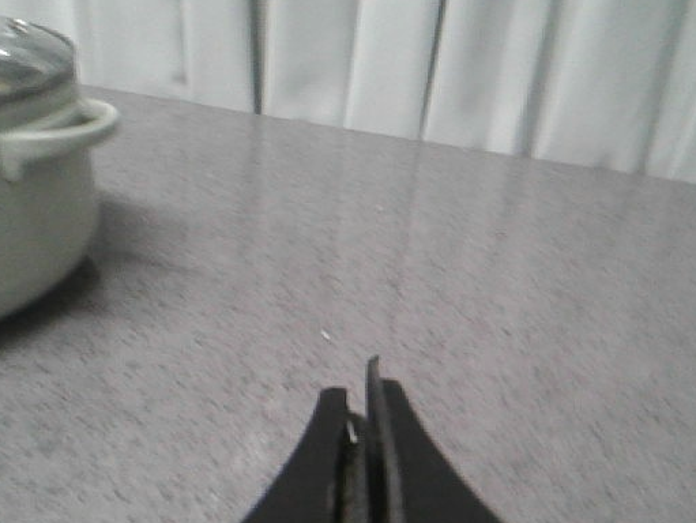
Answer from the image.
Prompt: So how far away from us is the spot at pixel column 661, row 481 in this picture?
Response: 33.5 cm

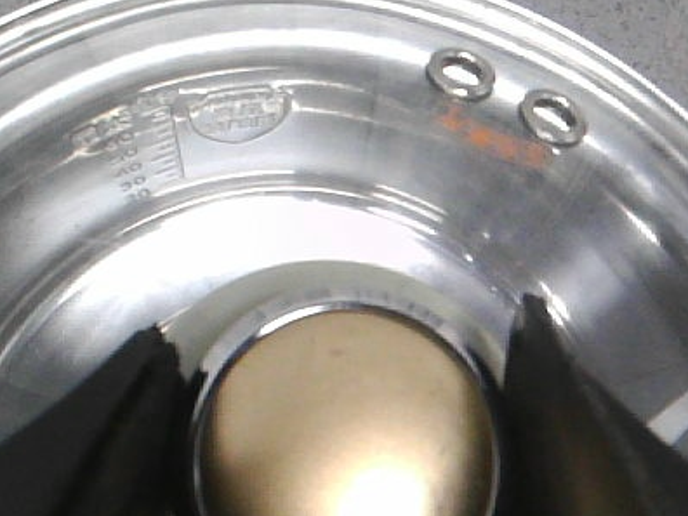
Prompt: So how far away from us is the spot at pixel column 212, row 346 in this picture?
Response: 11.6 cm

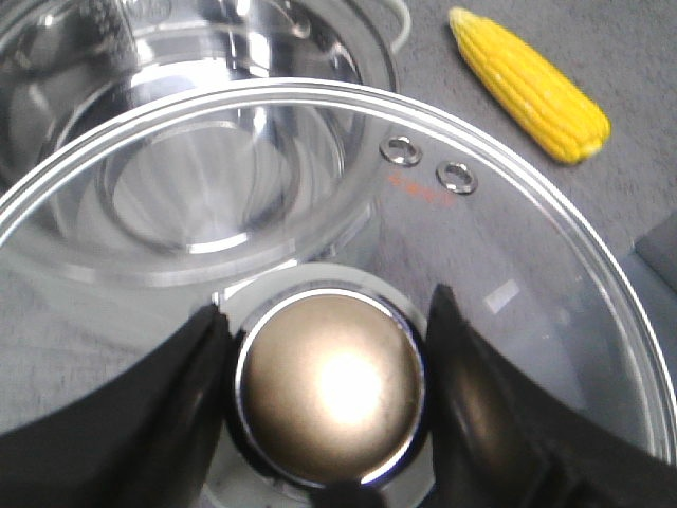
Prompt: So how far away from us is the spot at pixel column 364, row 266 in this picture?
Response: 39.1 cm

